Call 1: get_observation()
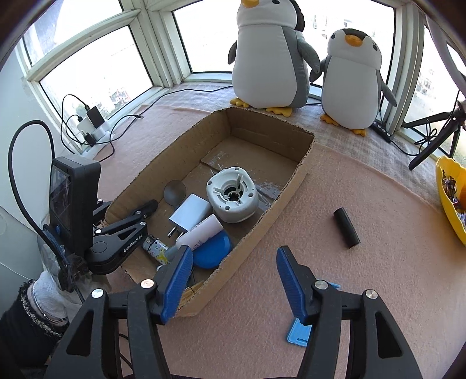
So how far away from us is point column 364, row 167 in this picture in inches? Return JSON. {"answer_in": 9.4}
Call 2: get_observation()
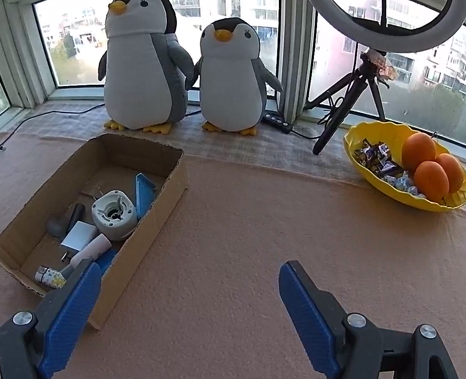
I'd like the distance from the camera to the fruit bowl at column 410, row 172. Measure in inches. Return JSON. {"answer_in": 16.2}
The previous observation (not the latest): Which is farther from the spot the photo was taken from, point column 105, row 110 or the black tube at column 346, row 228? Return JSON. {"answer": "point column 105, row 110"}
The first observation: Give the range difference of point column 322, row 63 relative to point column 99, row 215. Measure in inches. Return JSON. {"answer_in": 1.8}
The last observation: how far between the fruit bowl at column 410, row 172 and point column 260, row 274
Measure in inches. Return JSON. {"answer_in": 12.7}
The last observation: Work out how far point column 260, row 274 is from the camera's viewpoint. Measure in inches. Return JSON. {"answer_in": 12.5}
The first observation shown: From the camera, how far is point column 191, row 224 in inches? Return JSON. {"answer_in": 8.0}
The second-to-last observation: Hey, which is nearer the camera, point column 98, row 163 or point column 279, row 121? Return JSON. {"answer": "point column 98, row 163"}
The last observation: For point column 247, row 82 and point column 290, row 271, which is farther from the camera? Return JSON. {"answer": "point column 247, row 82"}
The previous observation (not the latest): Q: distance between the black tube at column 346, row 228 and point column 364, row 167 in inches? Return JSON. {"answer_in": 5.1}
